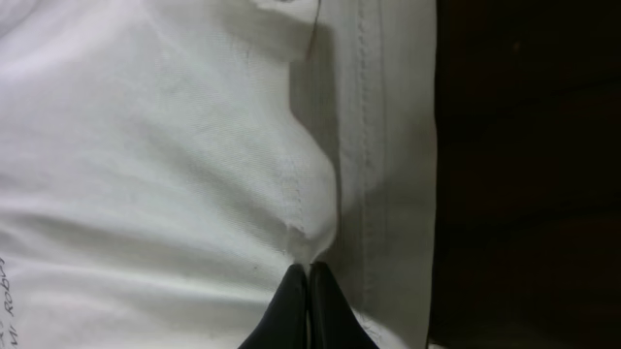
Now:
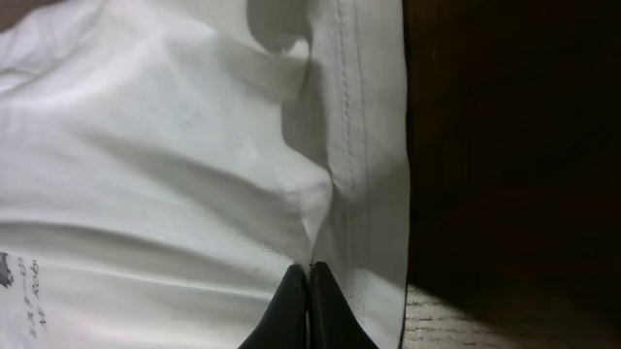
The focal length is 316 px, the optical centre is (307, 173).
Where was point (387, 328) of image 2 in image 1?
out of view
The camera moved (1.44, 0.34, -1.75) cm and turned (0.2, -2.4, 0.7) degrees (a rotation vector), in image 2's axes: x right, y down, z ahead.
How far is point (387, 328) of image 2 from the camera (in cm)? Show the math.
In image 1: out of view, so can't triangulate
Depth by eye ≈ 10.2 cm
